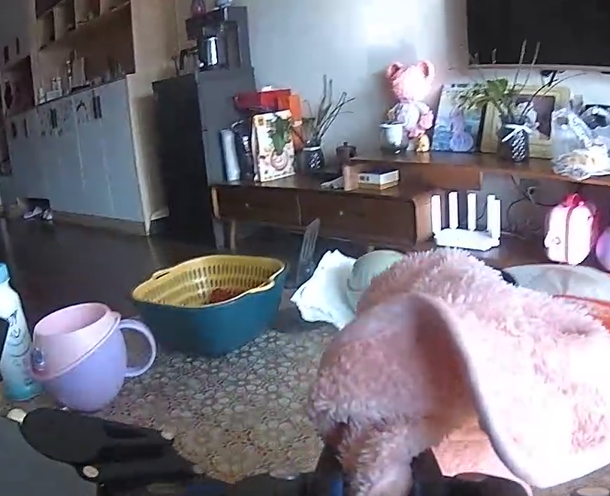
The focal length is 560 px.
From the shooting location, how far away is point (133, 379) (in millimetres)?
628

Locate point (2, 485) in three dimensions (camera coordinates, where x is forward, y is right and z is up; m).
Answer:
(0.191, -0.128, -0.091)

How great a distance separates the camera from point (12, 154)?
4.778m

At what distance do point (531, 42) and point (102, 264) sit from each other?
228.8cm

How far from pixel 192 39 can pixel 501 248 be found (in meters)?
2.075

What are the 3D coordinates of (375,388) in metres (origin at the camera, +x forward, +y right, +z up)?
(0.114, 0.015, -0.029)

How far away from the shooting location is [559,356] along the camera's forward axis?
10.8 centimetres

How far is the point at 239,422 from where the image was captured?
1.713ft

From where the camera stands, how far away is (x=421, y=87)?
2212mm

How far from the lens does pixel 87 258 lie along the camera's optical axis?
3052mm

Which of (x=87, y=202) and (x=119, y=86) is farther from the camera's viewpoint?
(x=87, y=202)

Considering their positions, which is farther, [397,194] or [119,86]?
[119,86]

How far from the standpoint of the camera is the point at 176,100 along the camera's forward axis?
9.404 feet

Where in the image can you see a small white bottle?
[9,341]

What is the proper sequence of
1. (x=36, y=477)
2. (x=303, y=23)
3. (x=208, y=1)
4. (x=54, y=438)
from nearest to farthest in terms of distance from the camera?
(x=36, y=477) → (x=54, y=438) → (x=303, y=23) → (x=208, y=1)

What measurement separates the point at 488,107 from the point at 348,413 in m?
2.158

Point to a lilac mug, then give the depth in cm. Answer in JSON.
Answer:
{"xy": [84, 355], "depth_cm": 52.6}

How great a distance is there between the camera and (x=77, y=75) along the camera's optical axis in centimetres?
383.9

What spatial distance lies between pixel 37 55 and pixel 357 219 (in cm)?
348.0
